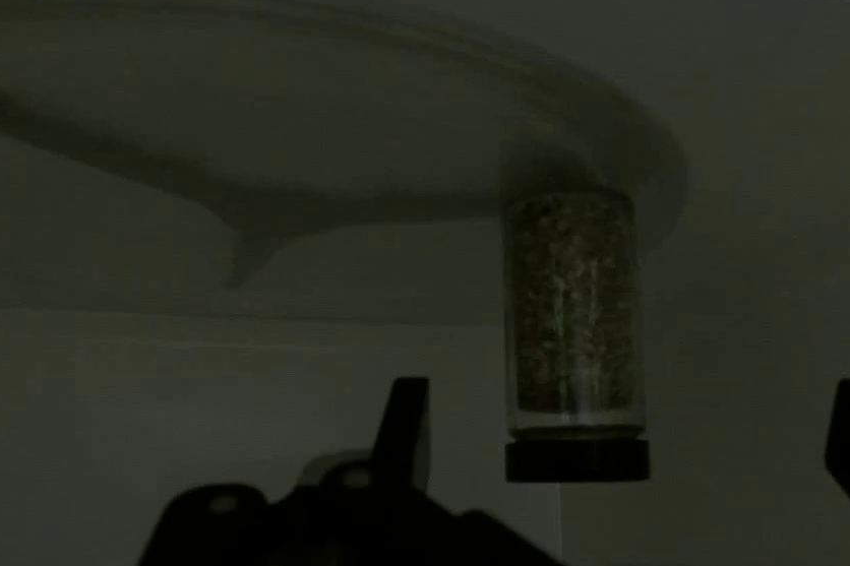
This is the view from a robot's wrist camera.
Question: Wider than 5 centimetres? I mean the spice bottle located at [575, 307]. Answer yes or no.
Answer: no

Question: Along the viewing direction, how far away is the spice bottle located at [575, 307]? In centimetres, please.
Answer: 21.9 centimetres from the camera.

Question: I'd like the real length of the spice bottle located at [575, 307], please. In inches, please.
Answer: Probably 3.3 inches.

